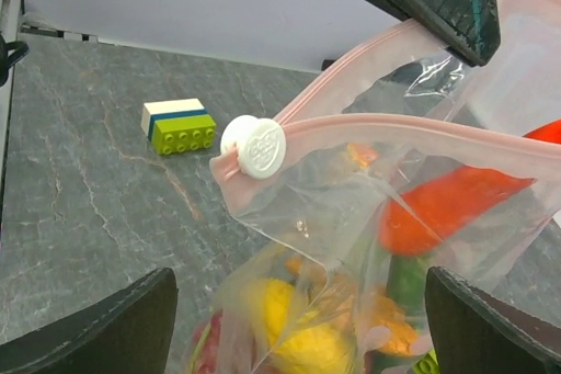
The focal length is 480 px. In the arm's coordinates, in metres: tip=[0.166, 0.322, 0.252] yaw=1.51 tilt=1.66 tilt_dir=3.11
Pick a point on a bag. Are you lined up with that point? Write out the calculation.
Bag: at (309, 314)
Where the gripper would land, going straight down: below the image
Gap right in the image ≈ 0.033 m
Gap up in the image ≈ 0.039 m
Image right, in the arm's axes = (cos(yaw), sin(yaw)) = (cos(1.51), sin(1.51)) = (0.061, 0.998)
Image up, in the arm's axes = (-sin(yaw), cos(yaw)) = (-0.998, 0.061)
Move = gap right × image right + gap up × image up = 0.033 × (0.061, 0.998) + 0.039 × (-0.998, 0.061) = (-0.037, 0.035) m
Target = tip + move = (0.166, 0.322) + (-0.037, 0.035) = (0.129, 0.357) m
Length of the move = √((-0.037)² + 0.035²) = 0.051 m
Lined up (within 0.02 m)? 0.051 ≥ 0.02, so no
